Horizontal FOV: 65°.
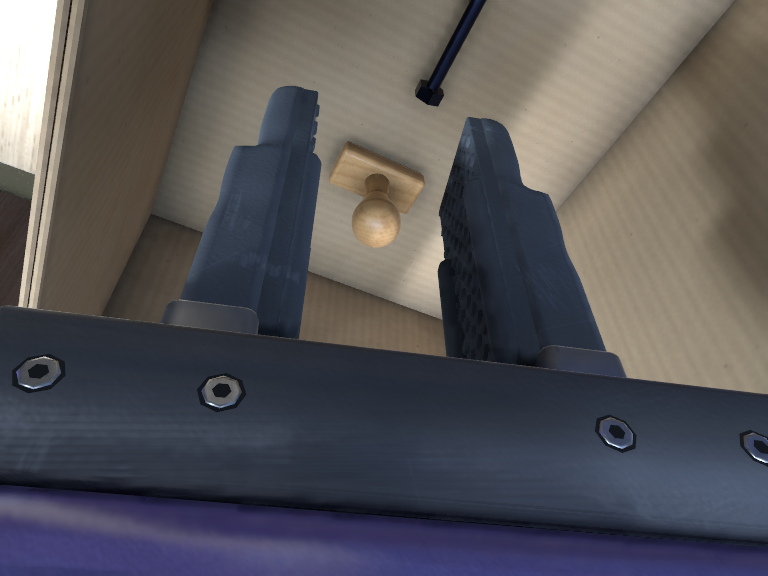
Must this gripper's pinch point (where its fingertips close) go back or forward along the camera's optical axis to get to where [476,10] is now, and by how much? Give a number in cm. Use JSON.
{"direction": "forward", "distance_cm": 19.3}

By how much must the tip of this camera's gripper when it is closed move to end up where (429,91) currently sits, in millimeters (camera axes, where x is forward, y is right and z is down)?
(220, 28, -88)

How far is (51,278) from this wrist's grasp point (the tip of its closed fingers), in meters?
0.119

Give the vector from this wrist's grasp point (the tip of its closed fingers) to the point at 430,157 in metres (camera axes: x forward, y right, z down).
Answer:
(0.272, 0.033, -0.058)

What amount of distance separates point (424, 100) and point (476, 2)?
0.063 m

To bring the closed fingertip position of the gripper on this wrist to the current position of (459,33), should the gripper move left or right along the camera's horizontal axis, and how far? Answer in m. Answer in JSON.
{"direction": "right", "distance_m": 0.044}

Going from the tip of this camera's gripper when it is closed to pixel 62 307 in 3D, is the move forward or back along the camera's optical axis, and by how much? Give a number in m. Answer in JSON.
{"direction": "forward", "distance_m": 0.081}

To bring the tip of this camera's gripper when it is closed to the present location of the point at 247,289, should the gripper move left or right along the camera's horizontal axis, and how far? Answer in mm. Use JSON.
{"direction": "left", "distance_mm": 19}

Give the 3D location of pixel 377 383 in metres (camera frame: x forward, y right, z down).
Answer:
(0.066, -0.001, 0.011)

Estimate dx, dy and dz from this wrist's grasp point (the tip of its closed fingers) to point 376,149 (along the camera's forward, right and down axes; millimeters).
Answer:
(268, -5, -63)

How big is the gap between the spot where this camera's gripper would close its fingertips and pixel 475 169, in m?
0.031

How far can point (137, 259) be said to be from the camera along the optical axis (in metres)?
0.419

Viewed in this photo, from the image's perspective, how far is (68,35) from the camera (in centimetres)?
13.4

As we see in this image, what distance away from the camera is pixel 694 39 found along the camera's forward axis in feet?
1.205

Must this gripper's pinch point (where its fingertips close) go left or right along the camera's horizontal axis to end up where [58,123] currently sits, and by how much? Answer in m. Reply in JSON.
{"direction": "left", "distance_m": 0.080}

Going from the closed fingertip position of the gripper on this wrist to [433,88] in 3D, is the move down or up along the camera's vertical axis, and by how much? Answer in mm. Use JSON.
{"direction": "up", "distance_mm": 90}

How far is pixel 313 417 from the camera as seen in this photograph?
6.2 cm

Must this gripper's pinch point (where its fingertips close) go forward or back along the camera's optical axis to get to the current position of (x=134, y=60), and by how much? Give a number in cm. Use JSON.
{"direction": "forward", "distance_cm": 4.8}
